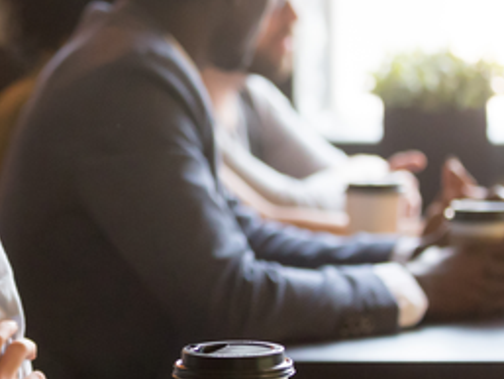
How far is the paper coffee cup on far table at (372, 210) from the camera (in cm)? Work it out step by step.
Endpoints: (345, 205), (399, 205)
True size ≈ 10.0 cm
Size in pixels = 399 − 345 = 54 px
Focal length ≈ 1330 px
Distance from the camera = focal length × true size ÷ size in pixels = 1330 × 10.0 ÷ 54 = 246.3 cm
